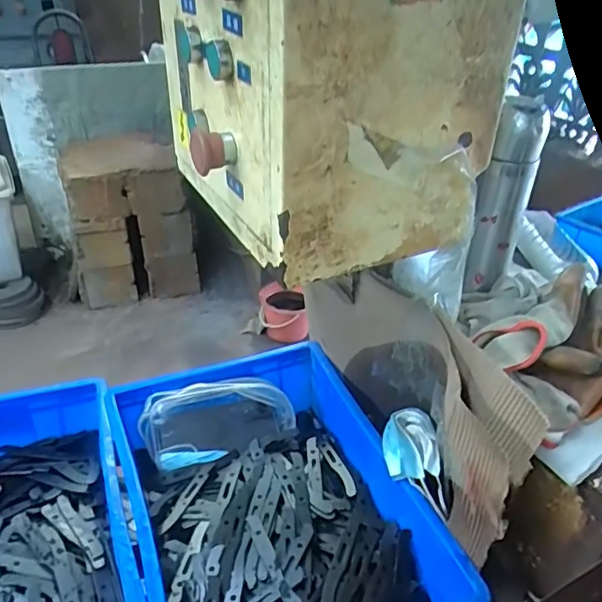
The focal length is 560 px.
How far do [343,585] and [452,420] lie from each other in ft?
0.735

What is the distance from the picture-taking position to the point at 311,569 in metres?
0.598

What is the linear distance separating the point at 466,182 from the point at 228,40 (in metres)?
0.234

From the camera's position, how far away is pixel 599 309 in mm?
577

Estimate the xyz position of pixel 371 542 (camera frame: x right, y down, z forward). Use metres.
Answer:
(0.080, 0.274, 0.632)

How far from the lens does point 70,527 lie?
25.55 inches

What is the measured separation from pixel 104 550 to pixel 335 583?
0.261 meters

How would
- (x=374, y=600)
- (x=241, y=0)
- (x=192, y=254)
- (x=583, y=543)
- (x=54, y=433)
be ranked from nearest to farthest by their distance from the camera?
(x=241, y=0)
(x=583, y=543)
(x=374, y=600)
(x=54, y=433)
(x=192, y=254)

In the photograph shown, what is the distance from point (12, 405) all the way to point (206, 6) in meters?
0.567

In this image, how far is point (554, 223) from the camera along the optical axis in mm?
893

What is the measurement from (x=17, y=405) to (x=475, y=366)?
595mm

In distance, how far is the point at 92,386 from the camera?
0.789m

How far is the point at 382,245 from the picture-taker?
1.591 ft

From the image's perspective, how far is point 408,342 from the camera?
631mm

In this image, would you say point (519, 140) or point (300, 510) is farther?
point (300, 510)

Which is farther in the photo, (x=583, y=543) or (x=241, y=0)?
(x=583, y=543)

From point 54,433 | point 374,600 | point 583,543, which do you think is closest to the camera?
point 583,543

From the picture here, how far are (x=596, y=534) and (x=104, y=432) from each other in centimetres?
54.9

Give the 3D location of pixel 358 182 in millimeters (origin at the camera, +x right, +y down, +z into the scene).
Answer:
(46, -94, 440)

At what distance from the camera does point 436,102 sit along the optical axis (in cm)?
43.6

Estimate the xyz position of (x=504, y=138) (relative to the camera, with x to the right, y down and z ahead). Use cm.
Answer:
(20.4, -16.3, 55.8)

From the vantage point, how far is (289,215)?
42.3 centimetres
